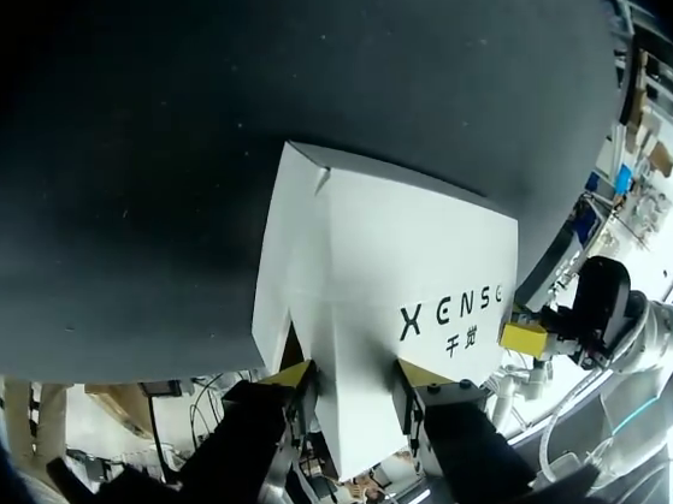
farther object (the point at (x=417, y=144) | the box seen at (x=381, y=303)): the point at (x=417, y=144)
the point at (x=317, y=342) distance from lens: 101 millimetres
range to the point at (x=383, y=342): 105 millimetres
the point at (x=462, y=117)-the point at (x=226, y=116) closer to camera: the point at (x=226, y=116)
